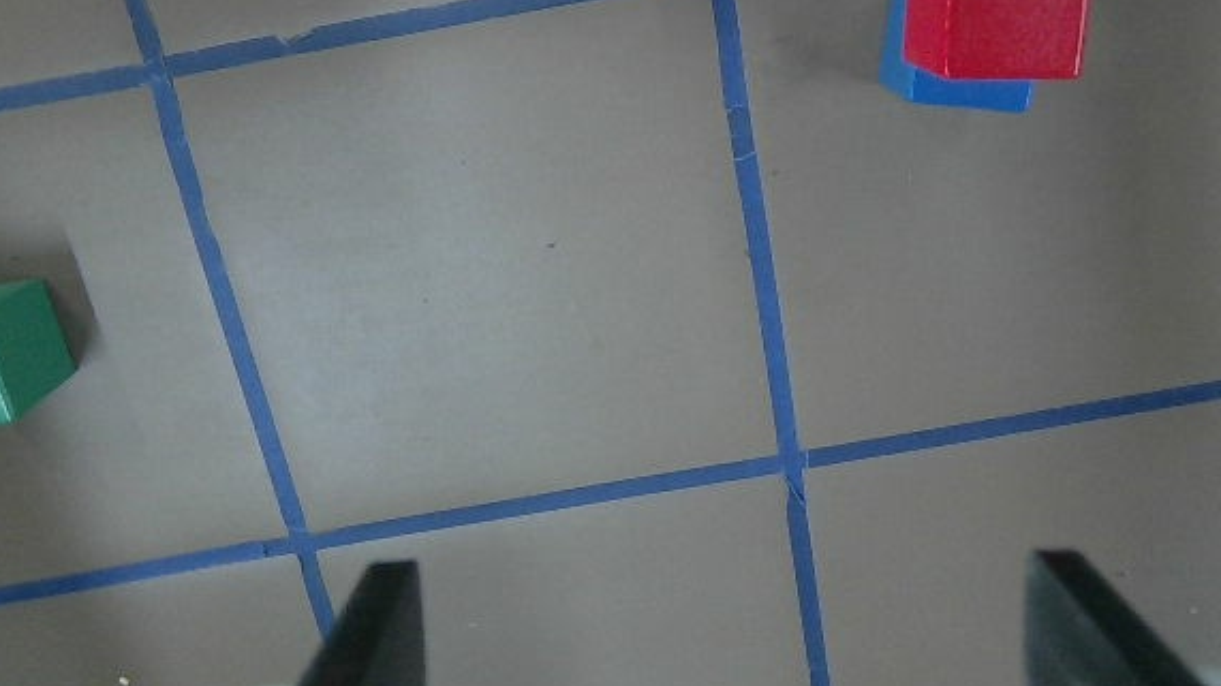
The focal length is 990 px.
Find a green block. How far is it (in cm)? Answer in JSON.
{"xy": [13, 360], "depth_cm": 42.4}
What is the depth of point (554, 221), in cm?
45.1
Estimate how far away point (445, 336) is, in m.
0.465
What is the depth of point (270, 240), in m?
0.451
